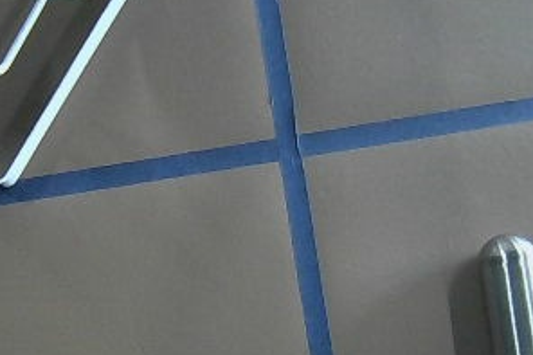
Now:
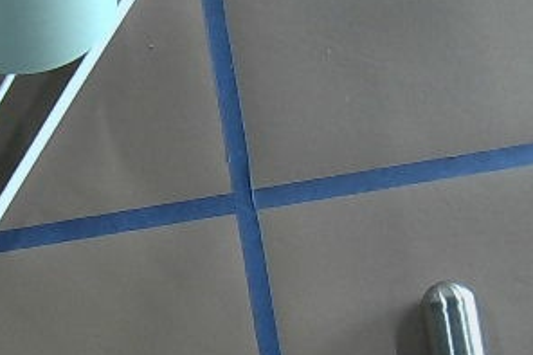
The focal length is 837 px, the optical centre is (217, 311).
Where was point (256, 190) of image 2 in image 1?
[301, 135]
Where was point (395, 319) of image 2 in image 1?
[449, 275]
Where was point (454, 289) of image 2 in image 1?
[515, 242]
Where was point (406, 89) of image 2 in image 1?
[463, 27]
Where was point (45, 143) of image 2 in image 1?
[74, 83]
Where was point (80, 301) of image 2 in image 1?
[111, 255]
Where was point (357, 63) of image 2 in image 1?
out of view
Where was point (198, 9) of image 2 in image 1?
out of view
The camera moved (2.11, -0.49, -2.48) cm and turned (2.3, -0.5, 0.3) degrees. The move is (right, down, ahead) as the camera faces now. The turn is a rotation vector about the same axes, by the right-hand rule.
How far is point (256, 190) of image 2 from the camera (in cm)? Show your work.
Match in image 1: (301, 135)
Lens distortion: small
Corrected for the turn = (301, 135) rotated by (-2.3, 0.5, -0.3) degrees = (307, 169)
Disparity in x = 307 - 256 = 51 px
Pixels from centre = 307 - 217 = 90 px
Depth = (focal length × move right - pixels from centre × move ahead) / disparity = (837 × 2.11 - 90 × (-2.48)) / 51 = (1766.07 - (-223.2)) / 51 = 1989.27 / 51 = 39.0 cm
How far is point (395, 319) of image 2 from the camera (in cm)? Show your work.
Match in image 1: (449, 275)
Lens distortion: small
Corrected for the turn = (449, 275) rotated by (-2.3, 0.5, -0.3) degrees = (457, 307)
Disparity in x = 457 - 395 = 62 px
Pixels from centre = 457 - 217 = 240 px
Depth = (focal length × move right - pixels from centre × move ahead) / disparity = (837 × 2.11 - 240 × (-2.48)) / 62 = (1766.07 - (-595.2)) / 62 = 2361.27 / 62 = 38.1 cm
